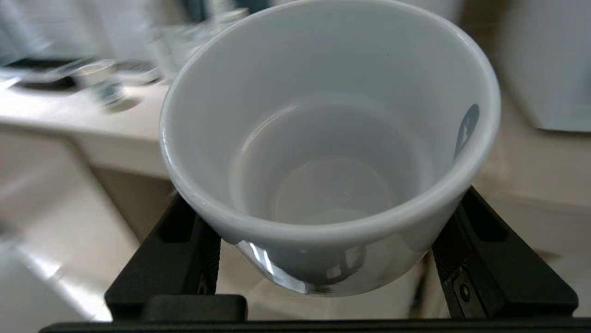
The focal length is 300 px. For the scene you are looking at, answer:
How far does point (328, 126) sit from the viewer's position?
0.414 feet

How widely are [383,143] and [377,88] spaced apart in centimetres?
2.2

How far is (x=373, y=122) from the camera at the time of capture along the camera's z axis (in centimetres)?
12.1

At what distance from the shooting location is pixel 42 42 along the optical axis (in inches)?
36.07

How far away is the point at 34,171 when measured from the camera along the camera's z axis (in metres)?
0.823

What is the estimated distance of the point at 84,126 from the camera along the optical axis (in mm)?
637

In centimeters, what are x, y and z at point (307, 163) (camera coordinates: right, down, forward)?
(0.4, -0.1, 13.5)

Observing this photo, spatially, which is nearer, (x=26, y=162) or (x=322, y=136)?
(x=322, y=136)

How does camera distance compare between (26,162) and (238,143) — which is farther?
(26,162)

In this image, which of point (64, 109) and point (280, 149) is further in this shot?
point (64, 109)

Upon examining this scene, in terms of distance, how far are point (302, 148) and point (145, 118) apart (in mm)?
601

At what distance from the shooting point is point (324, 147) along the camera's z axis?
132mm

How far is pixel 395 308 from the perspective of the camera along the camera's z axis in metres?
0.715

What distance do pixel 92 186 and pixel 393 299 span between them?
0.798 m

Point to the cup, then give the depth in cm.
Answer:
(330,139), 12.9 cm

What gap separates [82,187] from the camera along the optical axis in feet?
2.537

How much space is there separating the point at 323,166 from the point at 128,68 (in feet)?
2.926

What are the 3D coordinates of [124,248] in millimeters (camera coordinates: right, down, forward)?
(-543, 259, 935)
